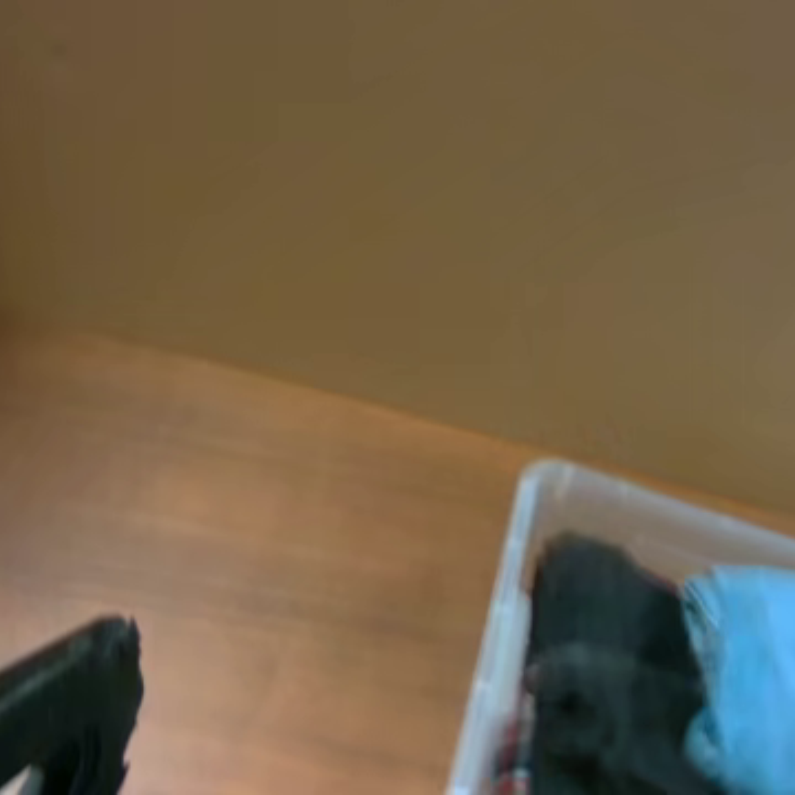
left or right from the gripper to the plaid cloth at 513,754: right
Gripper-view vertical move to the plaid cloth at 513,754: down
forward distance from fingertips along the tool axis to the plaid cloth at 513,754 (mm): 206
